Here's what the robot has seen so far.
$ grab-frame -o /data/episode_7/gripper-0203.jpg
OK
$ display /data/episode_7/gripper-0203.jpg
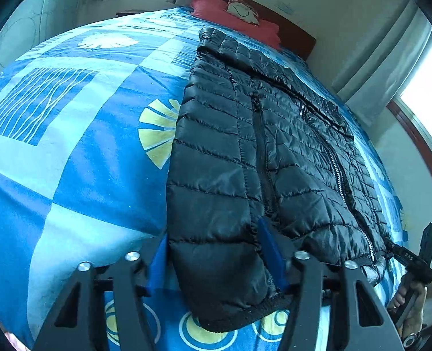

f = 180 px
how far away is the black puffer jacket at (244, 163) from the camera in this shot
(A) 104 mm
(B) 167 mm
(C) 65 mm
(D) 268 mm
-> (B)
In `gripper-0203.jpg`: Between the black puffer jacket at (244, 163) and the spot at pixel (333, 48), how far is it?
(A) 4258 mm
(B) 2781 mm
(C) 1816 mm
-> (C)
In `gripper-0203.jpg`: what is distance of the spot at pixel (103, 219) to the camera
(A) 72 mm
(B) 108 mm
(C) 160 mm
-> (B)
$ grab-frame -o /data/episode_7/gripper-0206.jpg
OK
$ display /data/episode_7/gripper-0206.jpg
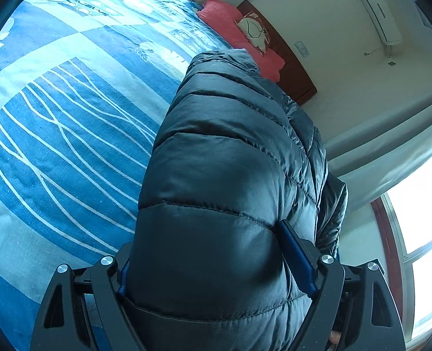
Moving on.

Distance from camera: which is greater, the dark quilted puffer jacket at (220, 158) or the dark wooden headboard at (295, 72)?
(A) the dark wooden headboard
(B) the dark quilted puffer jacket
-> (A)
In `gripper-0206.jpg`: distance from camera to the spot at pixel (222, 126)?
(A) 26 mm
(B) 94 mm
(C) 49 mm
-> (B)
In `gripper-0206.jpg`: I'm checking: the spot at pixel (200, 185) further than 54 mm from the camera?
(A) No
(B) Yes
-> (B)
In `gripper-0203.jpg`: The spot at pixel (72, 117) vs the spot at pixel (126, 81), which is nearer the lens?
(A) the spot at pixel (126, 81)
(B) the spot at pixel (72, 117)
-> (B)
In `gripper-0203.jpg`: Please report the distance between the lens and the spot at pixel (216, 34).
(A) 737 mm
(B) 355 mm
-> (B)
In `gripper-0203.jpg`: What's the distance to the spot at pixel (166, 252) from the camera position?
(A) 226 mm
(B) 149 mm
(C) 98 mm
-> (C)
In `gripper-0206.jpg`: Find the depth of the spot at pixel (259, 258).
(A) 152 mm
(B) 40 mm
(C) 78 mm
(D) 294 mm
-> (C)
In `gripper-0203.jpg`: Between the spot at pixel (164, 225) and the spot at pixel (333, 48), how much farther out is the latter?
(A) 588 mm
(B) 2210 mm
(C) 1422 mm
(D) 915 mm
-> (D)
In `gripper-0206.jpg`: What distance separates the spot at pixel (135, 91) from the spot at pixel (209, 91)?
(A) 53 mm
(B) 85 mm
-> (B)
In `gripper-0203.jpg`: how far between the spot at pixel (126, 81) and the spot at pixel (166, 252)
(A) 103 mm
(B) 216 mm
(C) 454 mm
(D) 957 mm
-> (B)
